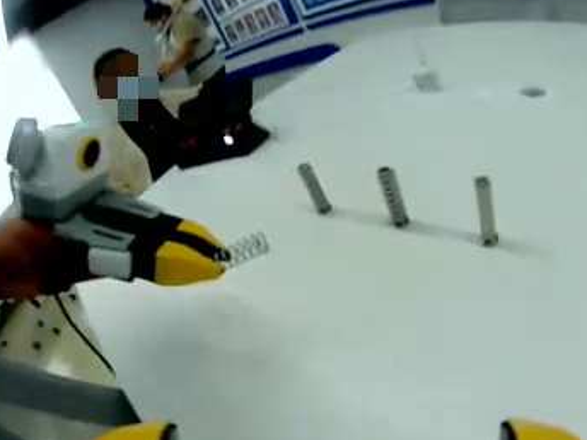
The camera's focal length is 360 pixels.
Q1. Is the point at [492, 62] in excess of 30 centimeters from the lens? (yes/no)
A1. Yes

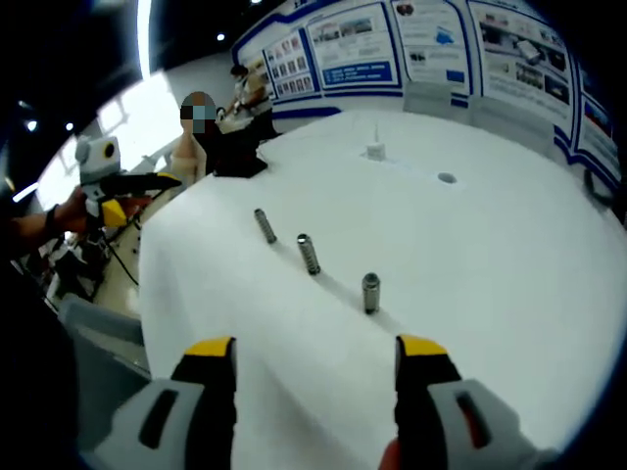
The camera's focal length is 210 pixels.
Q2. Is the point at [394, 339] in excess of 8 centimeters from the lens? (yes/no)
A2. Yes

